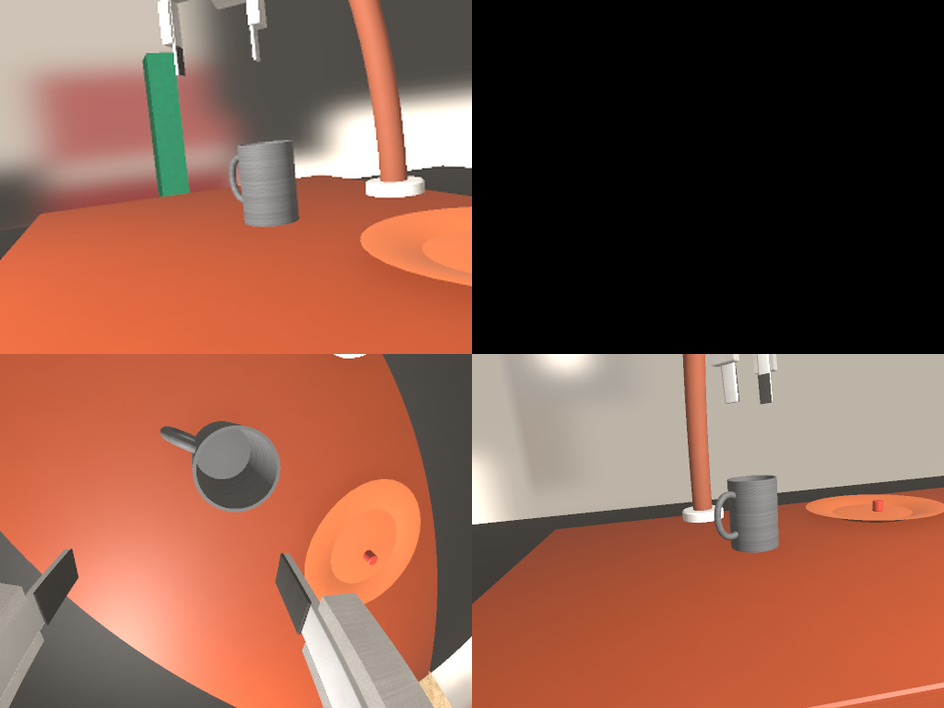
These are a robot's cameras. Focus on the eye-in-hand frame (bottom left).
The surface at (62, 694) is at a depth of sixty-four inches.
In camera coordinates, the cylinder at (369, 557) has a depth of fifteen inches.
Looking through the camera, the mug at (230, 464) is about twelve inches away.
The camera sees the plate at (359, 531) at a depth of fifteen inches.
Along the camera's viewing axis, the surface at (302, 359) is ten inches out.
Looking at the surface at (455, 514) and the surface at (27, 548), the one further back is the surface at (455, 514).
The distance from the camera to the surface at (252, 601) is sixteen inches.
